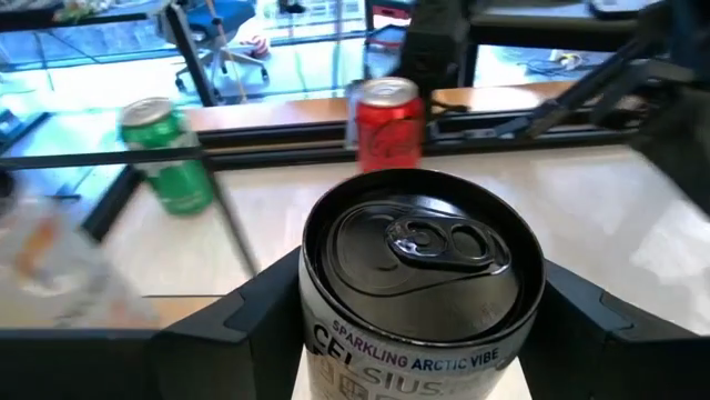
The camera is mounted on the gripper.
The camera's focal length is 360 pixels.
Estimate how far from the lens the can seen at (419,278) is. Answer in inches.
3.1 inches
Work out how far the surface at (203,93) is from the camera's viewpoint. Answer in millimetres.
2001 millimetres
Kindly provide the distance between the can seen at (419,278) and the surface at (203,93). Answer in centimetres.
220.7 centimetres
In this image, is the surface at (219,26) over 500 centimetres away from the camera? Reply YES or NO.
NO
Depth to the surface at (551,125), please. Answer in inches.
16.9 inches
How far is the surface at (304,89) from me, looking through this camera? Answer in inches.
95.8 inches
